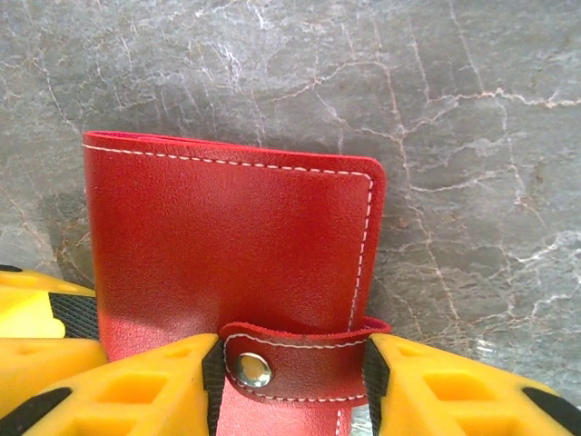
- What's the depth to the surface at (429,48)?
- approx. 7.7 cm
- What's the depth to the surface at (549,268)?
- approx. 8.2 cm
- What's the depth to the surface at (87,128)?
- approx. 10.8 cm
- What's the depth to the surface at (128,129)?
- approx. 10.4 cm
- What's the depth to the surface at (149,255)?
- approx. 9.1 cm
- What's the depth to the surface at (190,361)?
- approx. 7.4 cm
